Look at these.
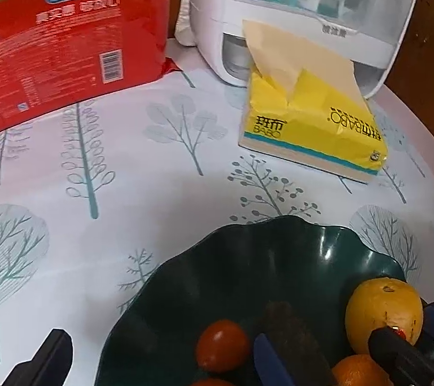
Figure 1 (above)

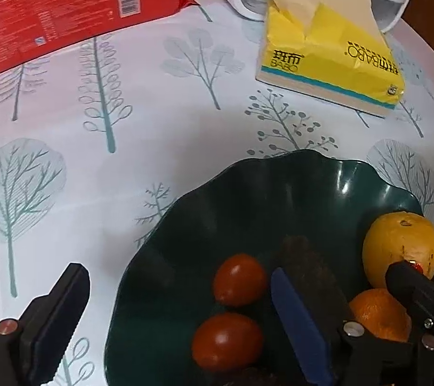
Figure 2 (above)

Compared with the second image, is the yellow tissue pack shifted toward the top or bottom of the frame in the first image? Bottom
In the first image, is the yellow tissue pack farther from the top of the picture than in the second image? Yes
